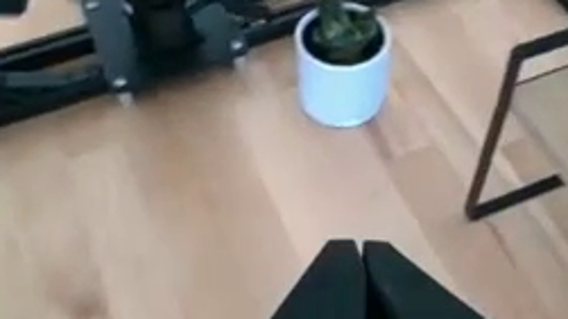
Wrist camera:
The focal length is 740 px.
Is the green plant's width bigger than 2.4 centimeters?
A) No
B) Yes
B
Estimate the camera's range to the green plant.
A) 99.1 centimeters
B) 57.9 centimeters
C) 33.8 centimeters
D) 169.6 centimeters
B
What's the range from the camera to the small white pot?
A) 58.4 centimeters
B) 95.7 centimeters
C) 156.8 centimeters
A
